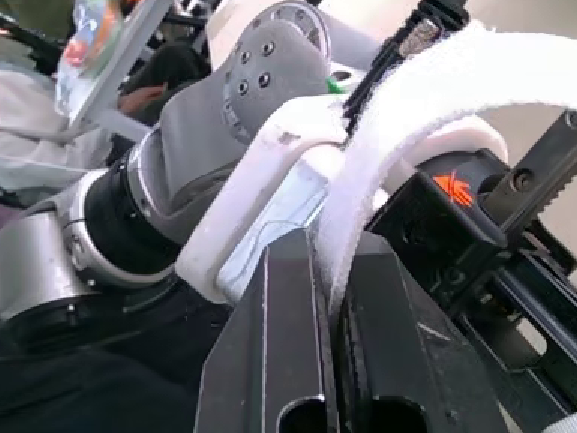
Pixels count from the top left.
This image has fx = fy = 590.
Question: Would you say the spot at pixel (564,352) is behind the spot at pixel (363,153), depth-wise, from the camera's view? Yes or no?
Answer: Yes

Question: How far from the spot at pixel (363,153) is the spot at pixel (281,69)? In cm, please. Leave out the unit.
Answer: 11.4

Question: For this image, determine the depth of the spot at pixel (318,36). In cm, please. Leave out the unit.
Answer: 17.5

Question: Find the distance between the spot at pixel (334,81) and the spot at pixel (564,352). In cm, please. Leave out the unit.
Answer: 9.1

Question: Camera-to-spot at pixel (426,327) range? In cm, please. Leave out the unit.
Answer: 6.9

Question: dist the spot at pixel (426,327) to the spot at pixel (318,36)? In cm, please. Leave out the unit.
Answer: 12.6

